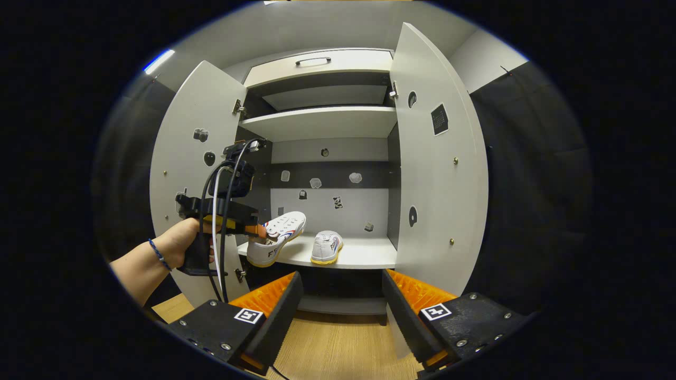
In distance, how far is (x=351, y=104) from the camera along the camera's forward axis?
2.038 ft

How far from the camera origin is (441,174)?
181 mm

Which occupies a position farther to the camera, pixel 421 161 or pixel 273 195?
pixel 273 195

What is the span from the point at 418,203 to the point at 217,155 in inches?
18.83

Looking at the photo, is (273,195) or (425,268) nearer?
(425,268)

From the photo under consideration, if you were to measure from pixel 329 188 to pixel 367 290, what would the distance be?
0.469 meters

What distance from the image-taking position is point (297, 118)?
17.64 inches

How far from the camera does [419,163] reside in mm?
256

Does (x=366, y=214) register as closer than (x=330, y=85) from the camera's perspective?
No

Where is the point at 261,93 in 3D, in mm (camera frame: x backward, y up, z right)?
(-459, 423, -285)

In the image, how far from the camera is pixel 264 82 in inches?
15.32

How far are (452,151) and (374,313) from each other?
0.500 m

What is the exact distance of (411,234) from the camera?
286 mm

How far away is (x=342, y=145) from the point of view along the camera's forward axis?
0.662 meters

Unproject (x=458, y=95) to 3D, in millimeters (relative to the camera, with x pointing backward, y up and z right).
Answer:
(-108, 116, 123)

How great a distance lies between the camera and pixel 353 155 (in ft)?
2.163

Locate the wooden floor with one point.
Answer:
[338,348]

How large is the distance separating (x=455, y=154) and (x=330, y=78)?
49.3 centimetres
